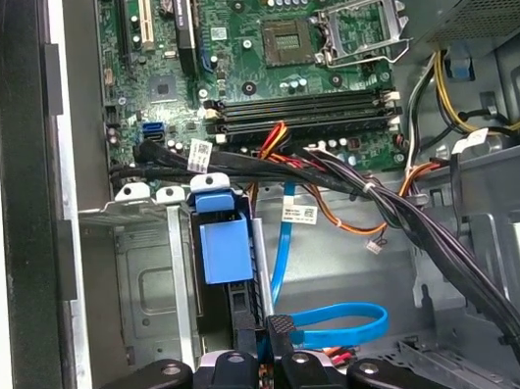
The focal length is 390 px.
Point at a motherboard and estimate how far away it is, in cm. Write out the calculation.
Position in the image: (229, 40)
Edge pixels: (100, 57), (395, 57)
Size in pixels = 395 - 100 = 295 px
Real size ~ 24.6 cm
Depth = focal length * real size / size in pixels = 390 * 24.6 / 295 = 32.5 cm
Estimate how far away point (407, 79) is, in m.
0.344
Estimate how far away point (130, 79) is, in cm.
31.9
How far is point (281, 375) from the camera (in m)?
0.114
